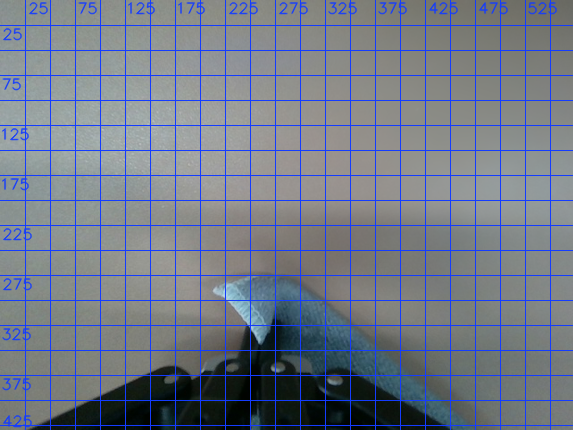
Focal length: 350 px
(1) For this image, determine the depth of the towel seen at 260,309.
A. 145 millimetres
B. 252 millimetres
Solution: A.
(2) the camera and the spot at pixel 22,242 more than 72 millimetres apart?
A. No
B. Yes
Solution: B.
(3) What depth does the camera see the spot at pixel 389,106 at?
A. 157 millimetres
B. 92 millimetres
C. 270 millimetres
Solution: A.
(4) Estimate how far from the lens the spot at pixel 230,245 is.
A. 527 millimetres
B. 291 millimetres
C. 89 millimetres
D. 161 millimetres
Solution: D.
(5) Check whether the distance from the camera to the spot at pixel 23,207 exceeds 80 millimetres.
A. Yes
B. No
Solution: A.
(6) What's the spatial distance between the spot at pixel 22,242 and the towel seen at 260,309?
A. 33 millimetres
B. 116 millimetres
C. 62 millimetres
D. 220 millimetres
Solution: B.
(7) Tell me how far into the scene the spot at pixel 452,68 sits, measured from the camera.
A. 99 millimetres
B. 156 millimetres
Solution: B.
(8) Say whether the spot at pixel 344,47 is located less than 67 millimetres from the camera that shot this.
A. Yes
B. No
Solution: B.
